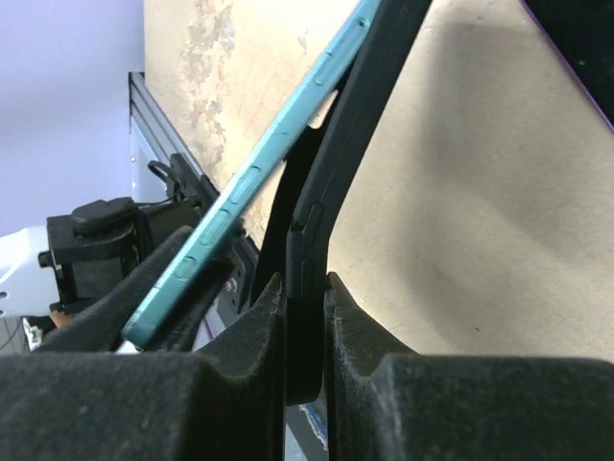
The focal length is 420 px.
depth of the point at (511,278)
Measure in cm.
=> 17.2
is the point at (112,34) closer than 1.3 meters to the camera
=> Yes.
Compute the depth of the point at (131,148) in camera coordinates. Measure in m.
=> 0.662
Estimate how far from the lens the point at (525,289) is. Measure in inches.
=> 6.6
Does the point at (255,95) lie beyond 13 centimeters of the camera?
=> Yes.
